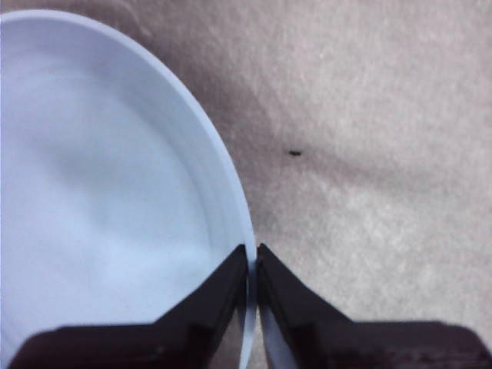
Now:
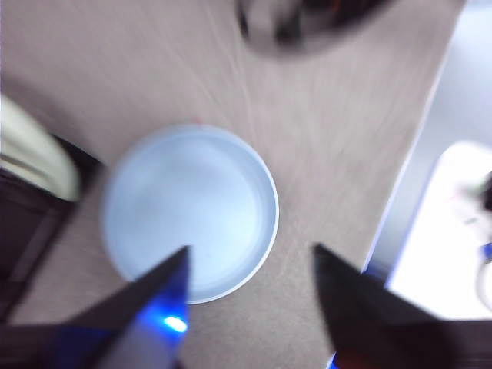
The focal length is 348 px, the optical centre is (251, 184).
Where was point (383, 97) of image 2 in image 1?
out of view
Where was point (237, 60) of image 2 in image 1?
out of view
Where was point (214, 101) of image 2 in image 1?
out of view
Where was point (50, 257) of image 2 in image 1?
out of view
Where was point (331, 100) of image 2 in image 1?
out of view
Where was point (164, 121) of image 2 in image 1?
out of view
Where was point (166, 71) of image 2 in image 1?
out of view
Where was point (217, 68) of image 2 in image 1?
out of view
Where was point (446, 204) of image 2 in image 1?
out of view
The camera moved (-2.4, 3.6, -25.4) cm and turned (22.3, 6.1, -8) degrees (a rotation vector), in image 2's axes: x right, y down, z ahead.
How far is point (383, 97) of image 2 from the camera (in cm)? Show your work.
Same point in image 1: out of view, so can't triangulate
Estimated depth ≈ 42.9 cm
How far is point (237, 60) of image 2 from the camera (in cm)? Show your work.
Same point in image 1: out of view, so can't triangulate
Estimated depth ≈ 44.8 cm
